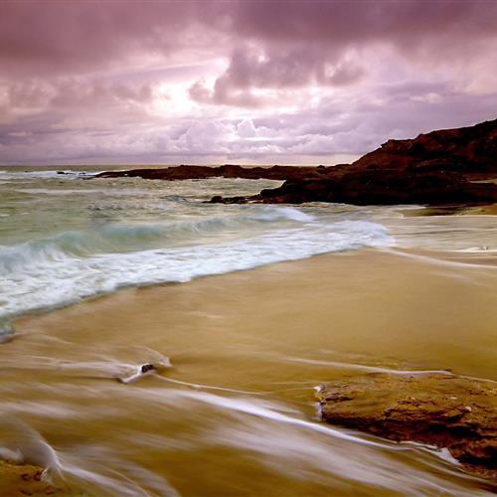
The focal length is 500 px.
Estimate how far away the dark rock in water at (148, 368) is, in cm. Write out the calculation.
Endpoints: (141, 371), (156, 367)
Physical size ≈ 11.2 cm
Apparent size = √((156 - 141)² + (371 - 367)²) = 16 px
Distance = focal length × physical size / apparent size = 500 × 11.2 / 16 = 350.0 cm
